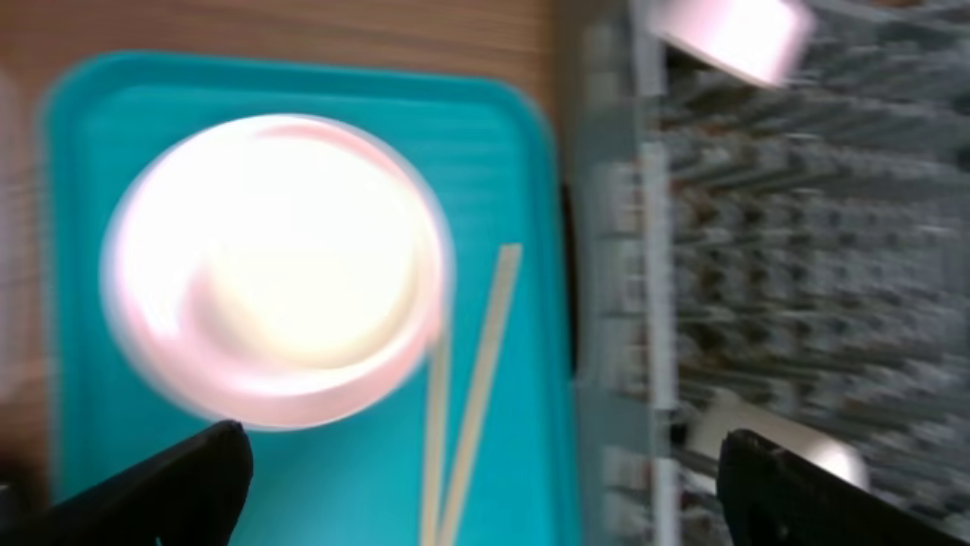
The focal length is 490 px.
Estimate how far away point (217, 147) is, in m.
0.28
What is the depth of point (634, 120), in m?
0.30
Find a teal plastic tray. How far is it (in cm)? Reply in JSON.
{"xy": [335, 492], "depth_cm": 31.4}
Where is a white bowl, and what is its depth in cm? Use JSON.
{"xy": [278, 252], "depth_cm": 30.4}
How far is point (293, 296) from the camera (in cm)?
30.6
